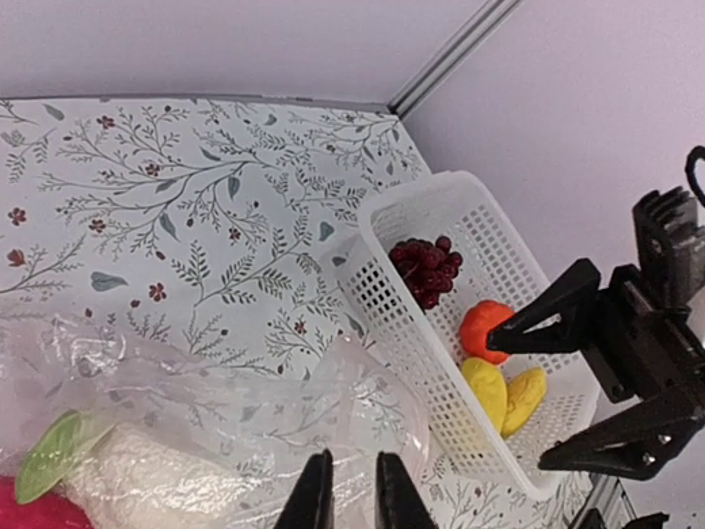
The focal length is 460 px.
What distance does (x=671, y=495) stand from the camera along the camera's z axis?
0.60 meters

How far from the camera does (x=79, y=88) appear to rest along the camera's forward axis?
0.41 metres

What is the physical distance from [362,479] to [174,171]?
354mm

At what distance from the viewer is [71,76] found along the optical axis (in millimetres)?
395

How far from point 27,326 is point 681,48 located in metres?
0.80

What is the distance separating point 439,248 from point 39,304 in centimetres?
41.4

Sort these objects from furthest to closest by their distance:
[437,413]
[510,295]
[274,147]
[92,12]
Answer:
[510,295] > [274,147] > [437,413] > [92,12]

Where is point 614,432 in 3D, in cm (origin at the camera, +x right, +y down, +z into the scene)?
(12.1, 7.9, 18.2)

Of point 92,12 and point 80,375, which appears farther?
point 92,12

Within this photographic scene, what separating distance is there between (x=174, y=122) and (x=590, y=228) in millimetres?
587

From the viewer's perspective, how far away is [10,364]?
27.2 centimetres

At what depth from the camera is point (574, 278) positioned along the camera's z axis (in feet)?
0.82

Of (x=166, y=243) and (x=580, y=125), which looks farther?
(x=580, y=125)

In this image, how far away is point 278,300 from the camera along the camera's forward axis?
44.9 cm

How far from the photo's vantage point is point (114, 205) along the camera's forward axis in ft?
1.26

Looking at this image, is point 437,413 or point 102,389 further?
point 437,413

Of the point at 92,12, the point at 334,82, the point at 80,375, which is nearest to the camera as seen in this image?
the point at 80,375

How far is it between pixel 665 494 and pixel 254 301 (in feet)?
2.45

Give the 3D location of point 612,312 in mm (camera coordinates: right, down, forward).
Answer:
(157, 31, 249)

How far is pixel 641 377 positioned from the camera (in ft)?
0.73

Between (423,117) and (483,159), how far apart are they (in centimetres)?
14.1

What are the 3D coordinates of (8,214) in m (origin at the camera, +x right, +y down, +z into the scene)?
(-0.291, -0.037, 0.316)

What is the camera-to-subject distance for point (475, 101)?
716 millimetres
